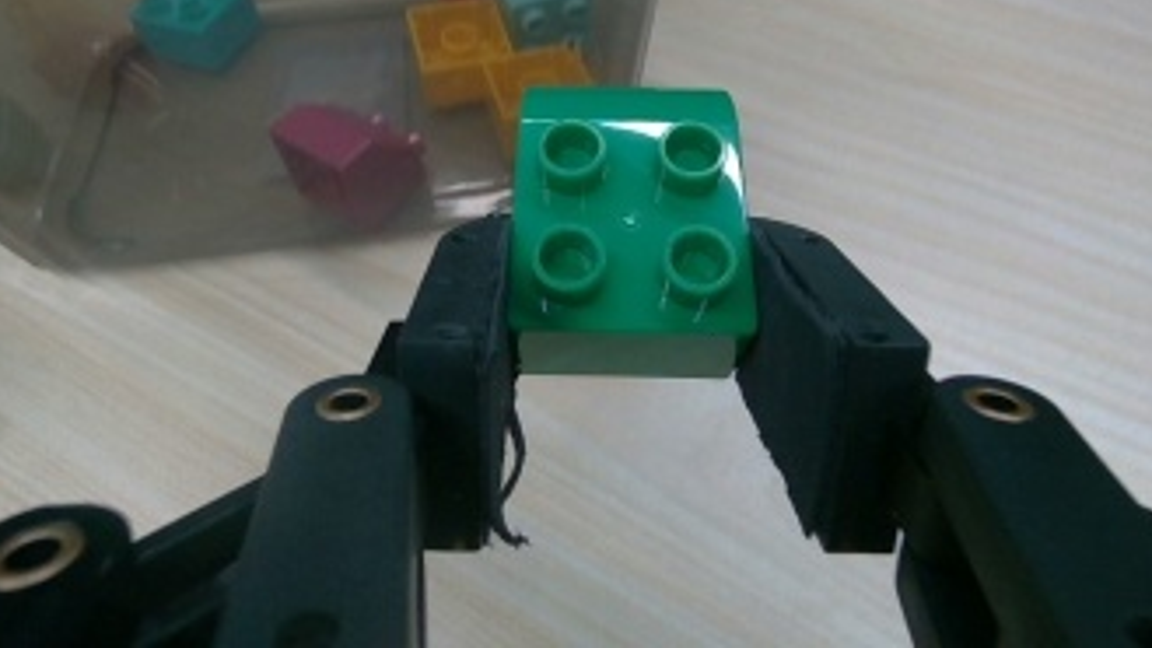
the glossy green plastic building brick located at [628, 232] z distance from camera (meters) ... 0.100
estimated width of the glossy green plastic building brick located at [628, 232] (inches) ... 1.2
